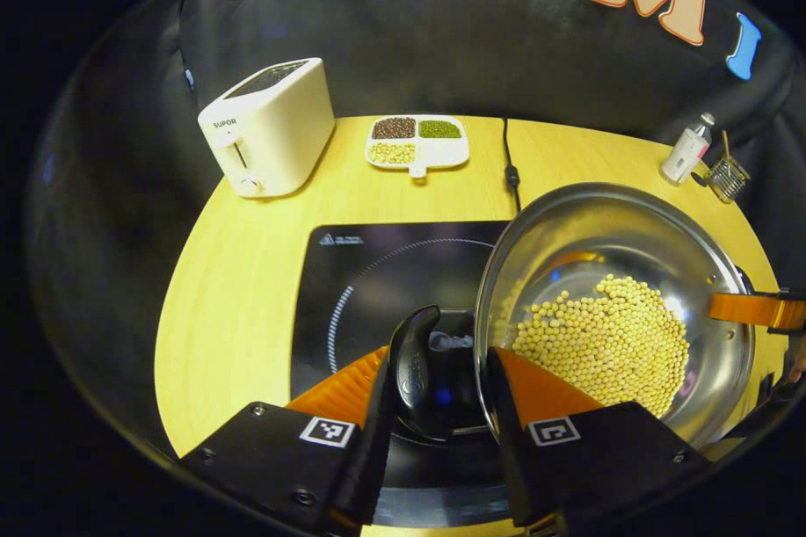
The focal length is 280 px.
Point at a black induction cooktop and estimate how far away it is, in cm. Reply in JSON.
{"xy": [385, 269], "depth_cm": 22.9}
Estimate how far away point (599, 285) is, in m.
0.211
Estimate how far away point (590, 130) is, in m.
0.497
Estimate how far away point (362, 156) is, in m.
0.399
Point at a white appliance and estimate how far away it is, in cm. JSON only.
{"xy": [268, 121], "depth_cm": 24.0}
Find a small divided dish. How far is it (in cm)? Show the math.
Pixel: (396, 148)
Opposite edges: (366, 145), (468, 145)
Apparent size = 468 - 366 = 102 px
Physical size: about 15.5 cm
Distance = focal length * physical size / apparent size = 280 * 15.5 / 102 = 42.5 cm
